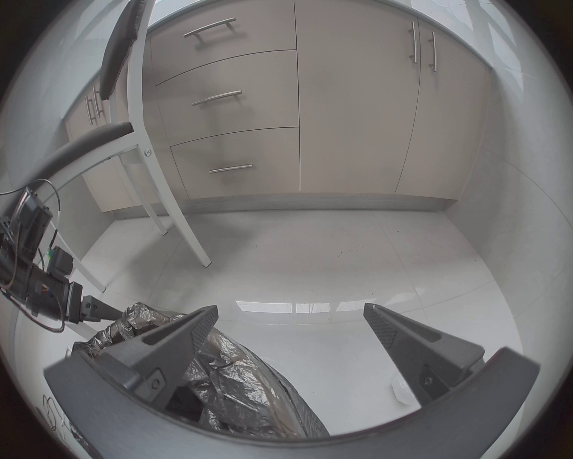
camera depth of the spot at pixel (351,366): 9.4 in
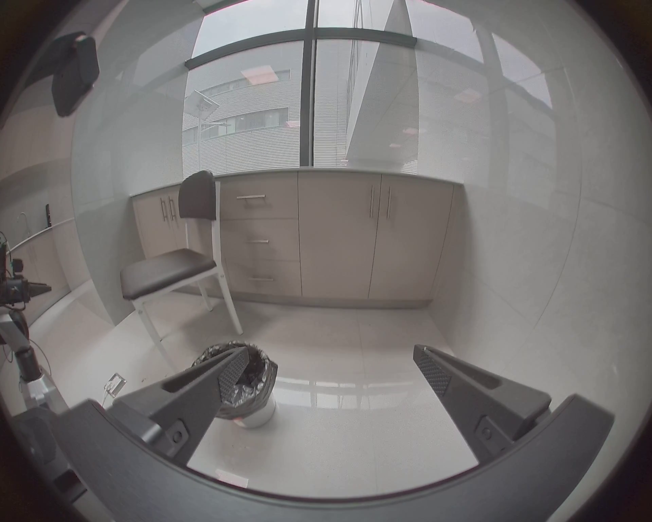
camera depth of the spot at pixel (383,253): 34.1 in
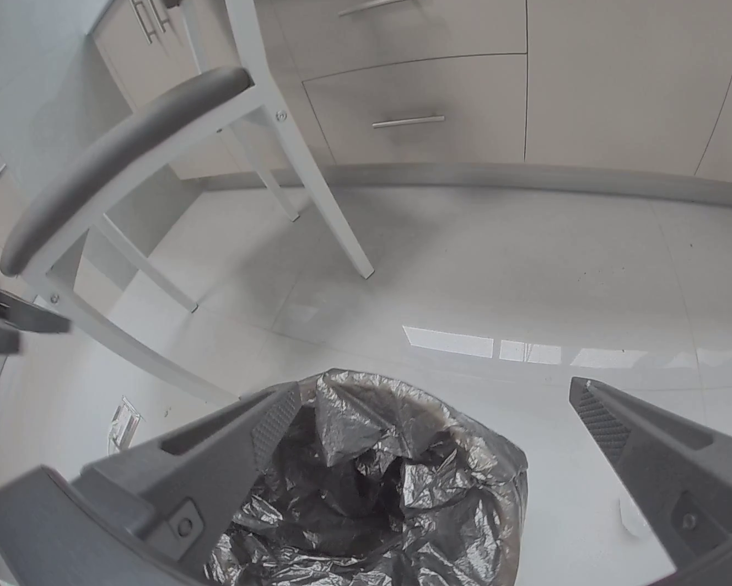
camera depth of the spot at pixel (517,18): 10.2 in
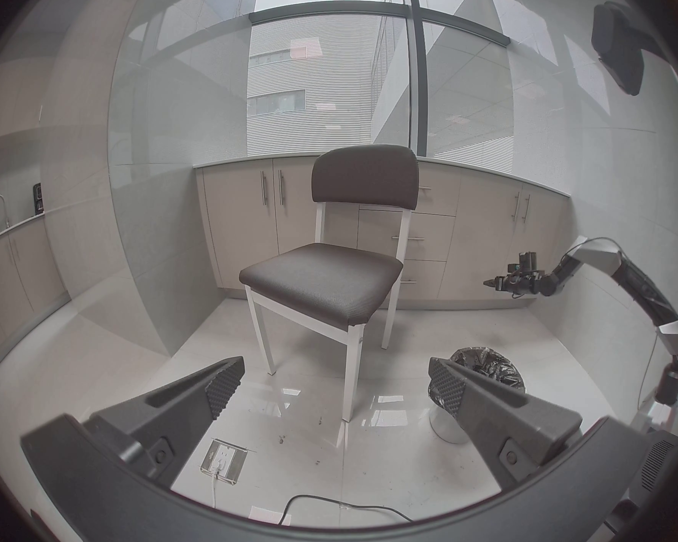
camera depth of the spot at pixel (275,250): 36.6 in
